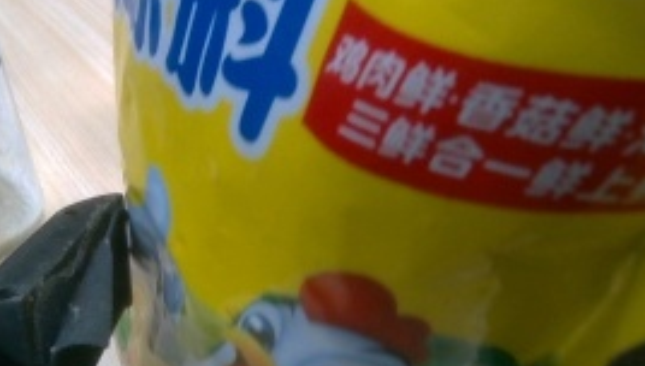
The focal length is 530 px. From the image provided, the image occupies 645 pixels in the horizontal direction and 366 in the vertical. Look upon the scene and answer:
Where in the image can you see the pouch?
(436, 176)

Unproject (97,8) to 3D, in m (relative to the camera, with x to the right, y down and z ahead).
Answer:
(-0.168, -0.131, 0.377)

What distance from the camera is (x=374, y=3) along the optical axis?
0.137ft

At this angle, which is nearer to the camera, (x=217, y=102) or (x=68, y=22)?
(x=217, y=102)

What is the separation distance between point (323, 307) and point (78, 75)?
0.291 m

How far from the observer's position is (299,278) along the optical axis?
0.053 meters

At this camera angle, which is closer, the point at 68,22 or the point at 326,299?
the point at 326,299

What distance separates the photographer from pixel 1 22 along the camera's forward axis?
344mm

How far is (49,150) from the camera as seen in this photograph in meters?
0.237

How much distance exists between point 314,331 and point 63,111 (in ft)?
0.834

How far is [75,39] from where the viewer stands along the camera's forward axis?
1.087ft

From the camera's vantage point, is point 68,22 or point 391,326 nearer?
point 391,326

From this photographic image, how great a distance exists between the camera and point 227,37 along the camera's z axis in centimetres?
5.0

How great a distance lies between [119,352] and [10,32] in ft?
0.933

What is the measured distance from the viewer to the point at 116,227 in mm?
83

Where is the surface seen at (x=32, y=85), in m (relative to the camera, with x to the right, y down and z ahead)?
(-0.164, -0.055, 0.281)

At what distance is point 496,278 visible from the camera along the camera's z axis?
4.9cm
